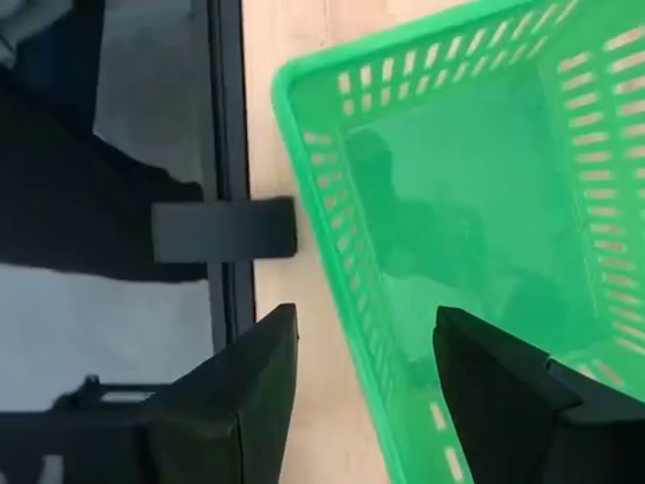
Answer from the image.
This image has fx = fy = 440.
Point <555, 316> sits 18 centimetres from the camera.
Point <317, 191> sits 13 centimetres from the camera.
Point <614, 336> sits 18 centimetres from the camera.
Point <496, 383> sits 7 centimetres from the camera.
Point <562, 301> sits 18 centimetres from the camera.
